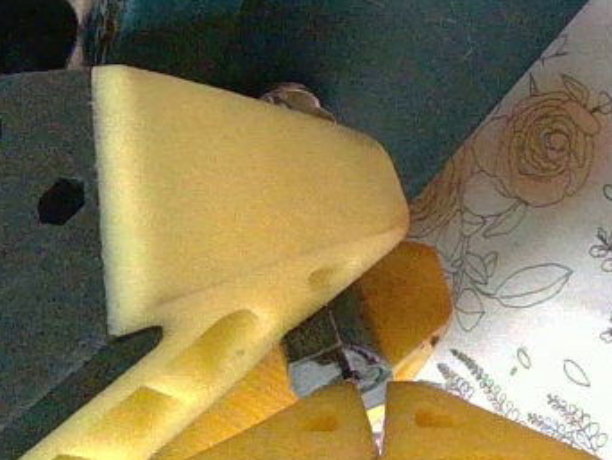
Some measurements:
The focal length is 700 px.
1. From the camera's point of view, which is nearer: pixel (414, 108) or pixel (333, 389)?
Pixel (333, 389).
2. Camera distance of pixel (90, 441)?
8.0 centimeters.
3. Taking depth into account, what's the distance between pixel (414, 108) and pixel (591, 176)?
4.3 centimeters.
